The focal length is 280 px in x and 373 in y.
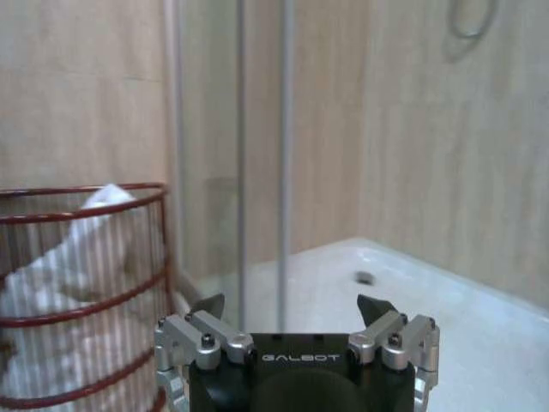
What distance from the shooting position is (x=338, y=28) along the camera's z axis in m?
1.06

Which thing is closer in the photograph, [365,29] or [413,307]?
[413,307]

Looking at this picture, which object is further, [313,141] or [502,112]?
[313,141]

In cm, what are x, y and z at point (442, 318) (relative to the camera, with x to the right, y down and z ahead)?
(48.0, 23.4, 81.0)

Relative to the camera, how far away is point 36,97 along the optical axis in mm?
621

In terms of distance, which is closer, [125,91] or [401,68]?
[125,91]

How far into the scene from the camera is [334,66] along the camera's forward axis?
107.6cm

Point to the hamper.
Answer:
(86, 204)

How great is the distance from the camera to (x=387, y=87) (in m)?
1.11

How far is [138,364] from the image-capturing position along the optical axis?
62.1 centimetres

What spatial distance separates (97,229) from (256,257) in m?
0.30

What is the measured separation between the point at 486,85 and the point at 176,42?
91.7 centimetres

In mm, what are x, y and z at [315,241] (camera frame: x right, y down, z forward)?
(154, 94, 1145)

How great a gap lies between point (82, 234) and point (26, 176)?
0.26m

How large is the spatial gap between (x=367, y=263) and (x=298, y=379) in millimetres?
1066

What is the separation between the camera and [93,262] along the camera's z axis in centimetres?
52.8

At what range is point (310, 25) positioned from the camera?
3.250ft

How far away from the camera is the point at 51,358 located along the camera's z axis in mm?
521
